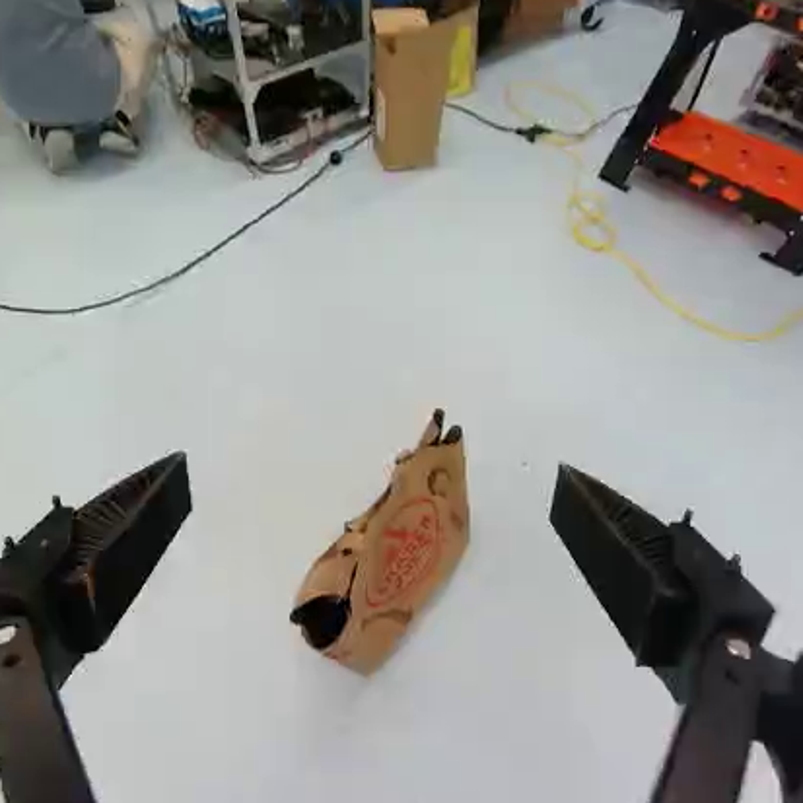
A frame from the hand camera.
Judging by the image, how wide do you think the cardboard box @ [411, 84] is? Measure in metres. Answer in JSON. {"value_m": 0.231}
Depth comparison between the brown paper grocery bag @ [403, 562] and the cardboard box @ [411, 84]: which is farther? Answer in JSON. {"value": "cardboard box"}
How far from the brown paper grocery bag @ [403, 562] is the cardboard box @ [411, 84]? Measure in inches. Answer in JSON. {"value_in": 56.7}
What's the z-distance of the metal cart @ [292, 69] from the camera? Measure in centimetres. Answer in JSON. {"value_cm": 148.0}
